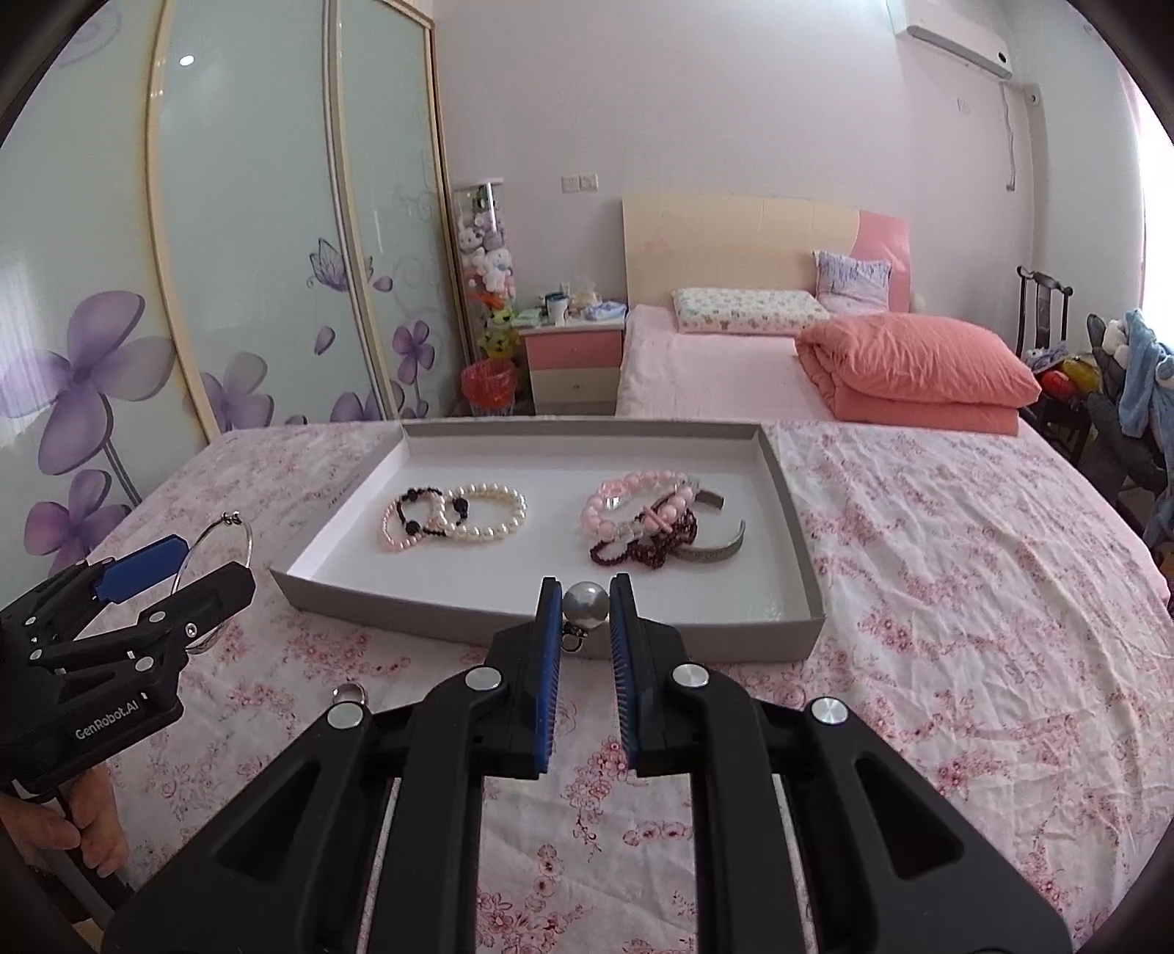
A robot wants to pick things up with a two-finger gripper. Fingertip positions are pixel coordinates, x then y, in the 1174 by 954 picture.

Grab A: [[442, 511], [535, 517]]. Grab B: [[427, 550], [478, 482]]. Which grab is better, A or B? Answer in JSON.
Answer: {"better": "B", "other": "finger_hits_object"}

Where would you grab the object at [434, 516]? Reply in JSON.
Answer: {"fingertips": [[379, 517], [480, 511]]}

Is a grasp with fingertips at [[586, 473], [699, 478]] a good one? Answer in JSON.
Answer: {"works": false, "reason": "slips"}

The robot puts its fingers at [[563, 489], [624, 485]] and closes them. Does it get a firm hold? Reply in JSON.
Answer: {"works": false, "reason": "finger_hits_object"}

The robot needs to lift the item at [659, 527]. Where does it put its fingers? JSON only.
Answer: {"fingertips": [[574, 514], [704, 516]]}

